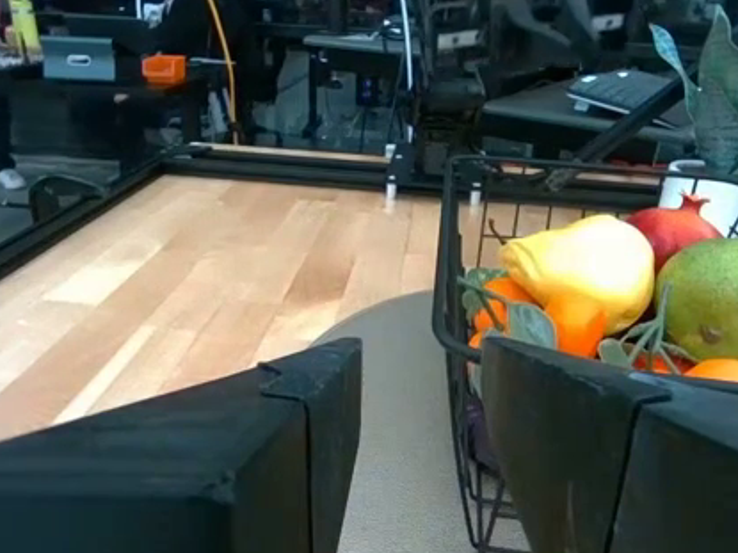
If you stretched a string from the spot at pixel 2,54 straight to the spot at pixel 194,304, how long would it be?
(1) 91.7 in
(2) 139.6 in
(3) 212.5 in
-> 1
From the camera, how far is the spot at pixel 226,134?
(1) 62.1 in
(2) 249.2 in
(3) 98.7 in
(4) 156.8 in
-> 3
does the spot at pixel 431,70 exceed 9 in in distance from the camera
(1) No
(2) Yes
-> 2
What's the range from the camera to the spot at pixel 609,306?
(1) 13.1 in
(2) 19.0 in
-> 1
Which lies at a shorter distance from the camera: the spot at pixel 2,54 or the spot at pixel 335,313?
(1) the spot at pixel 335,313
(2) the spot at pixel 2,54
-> 1
